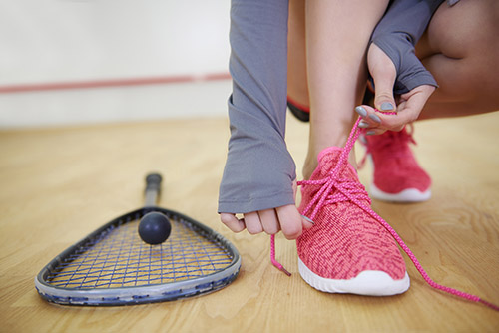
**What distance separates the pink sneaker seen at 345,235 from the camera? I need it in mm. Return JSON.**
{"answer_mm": 583}

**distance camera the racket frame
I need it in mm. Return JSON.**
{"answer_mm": 552}

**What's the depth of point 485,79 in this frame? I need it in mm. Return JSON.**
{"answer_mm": 684}

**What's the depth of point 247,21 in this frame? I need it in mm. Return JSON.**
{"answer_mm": 611}

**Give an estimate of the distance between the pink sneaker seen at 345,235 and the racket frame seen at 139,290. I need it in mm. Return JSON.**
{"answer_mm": 224}

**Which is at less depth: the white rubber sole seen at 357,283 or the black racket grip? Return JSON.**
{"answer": "white rubber sole"}

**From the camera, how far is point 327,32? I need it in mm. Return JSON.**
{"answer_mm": 643}

